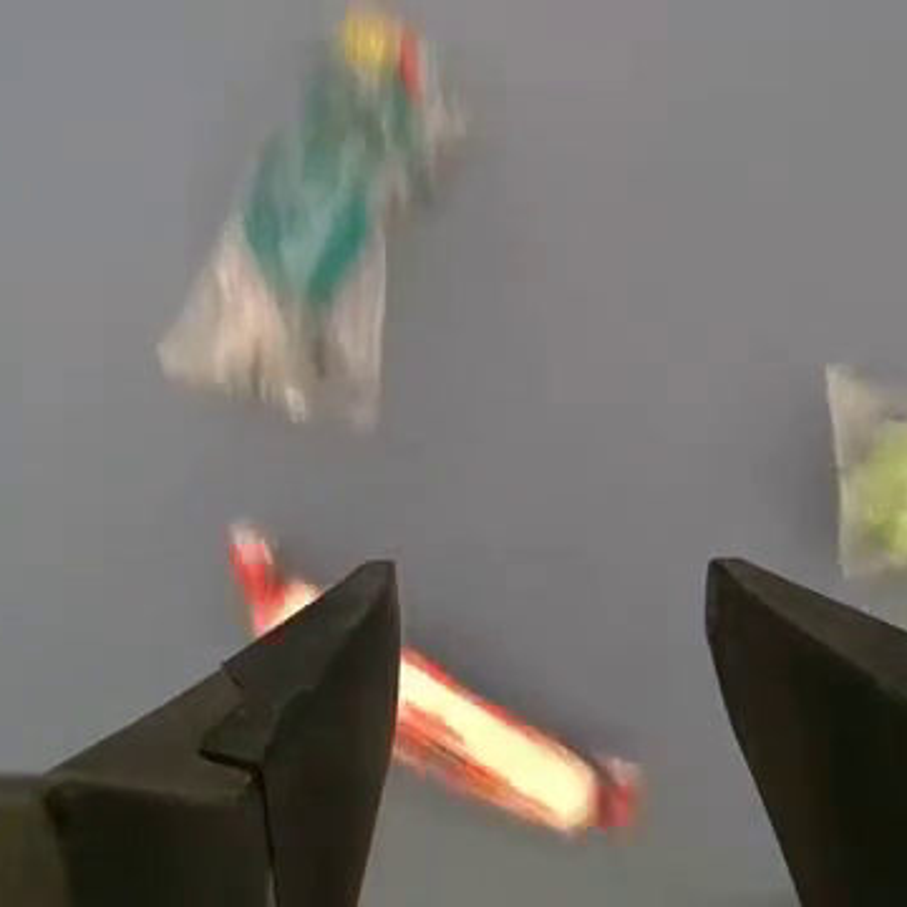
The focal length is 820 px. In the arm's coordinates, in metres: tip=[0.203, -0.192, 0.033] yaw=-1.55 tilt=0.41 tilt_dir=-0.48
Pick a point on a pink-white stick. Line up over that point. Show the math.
Pink-white stick: at (432, 731)
Where the gripper would land: (487, 569)
Error right in the image ~ -0.011 m
Error up in the image ~ -0.027 m
Image right, in the arm's axes = (cos(yaw), sin(yaw)) = (cos(-1.55), sin(-1.55)) = (0.021, -1.000)
Image up, in the arm's axes = (-sin(yaw), cos(yaw)) = (1.000, 0.021)
Move = error right * image right + error up * image up = -0.011 * (0.021, -1.000) + (-0.027) * (1.000, 0.021) = (-0.027, 0.010) m
Target = tip + move = (0.203, -0.192) + (-0.027, 0.010) = (0.176, -0.182) m
Length of the move = sqrt((-0.027)**2 + 0.010**2) = 0.029 m
Lined up to begin with (within 0.02 m)? 0.029 >= 0.02, so no
